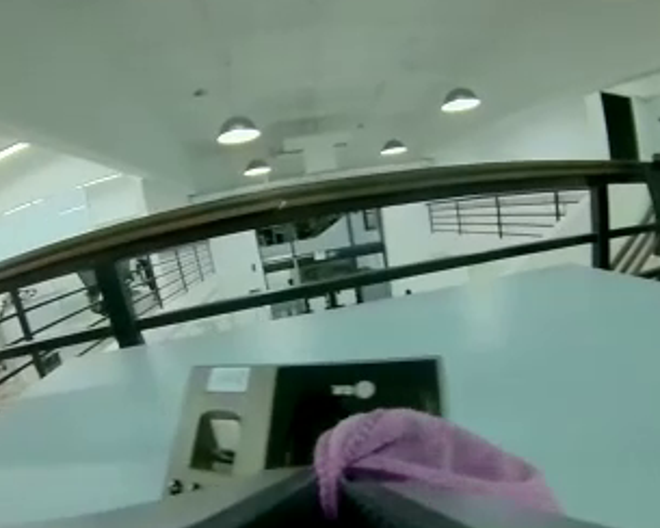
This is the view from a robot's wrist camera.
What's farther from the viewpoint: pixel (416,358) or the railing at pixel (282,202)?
It's the railing at pixel (282,202).

